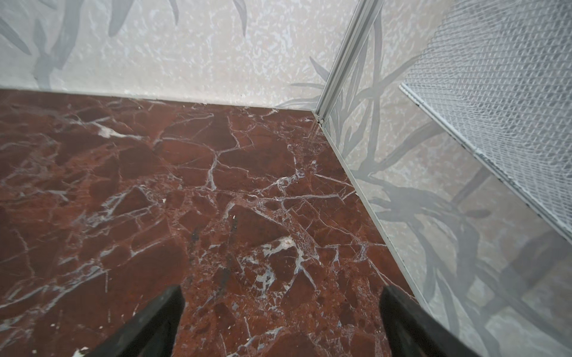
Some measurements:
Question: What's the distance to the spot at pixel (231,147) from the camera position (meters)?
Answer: 0.391

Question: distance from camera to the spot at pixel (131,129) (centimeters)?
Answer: 35.5

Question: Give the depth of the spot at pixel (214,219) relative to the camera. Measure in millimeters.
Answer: 294

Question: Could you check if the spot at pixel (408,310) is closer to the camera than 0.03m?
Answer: no

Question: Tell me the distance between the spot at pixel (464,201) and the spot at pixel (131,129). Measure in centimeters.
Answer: 54.8

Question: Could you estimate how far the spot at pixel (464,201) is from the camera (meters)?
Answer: 0.295

